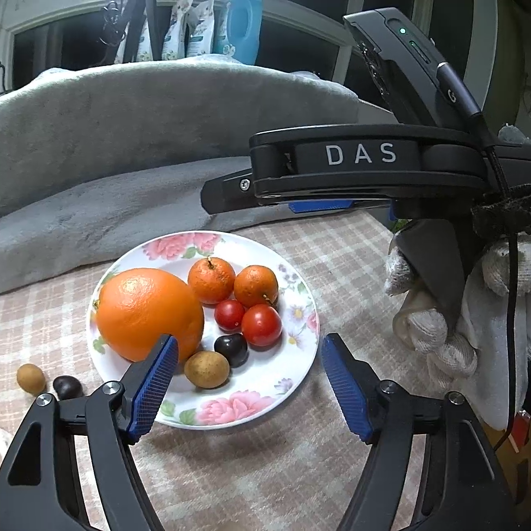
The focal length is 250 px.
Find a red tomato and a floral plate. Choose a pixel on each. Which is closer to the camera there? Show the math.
Red tomato: at (260, 323), depth ≈ 17.6 cm
Floral plate: at (255, 388), depth ≈ 15.4 cm
Comparison: 15.4 < 17.6
Closer: floral plate
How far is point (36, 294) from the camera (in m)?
0.193
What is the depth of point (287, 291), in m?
0.216
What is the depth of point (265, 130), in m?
0.292
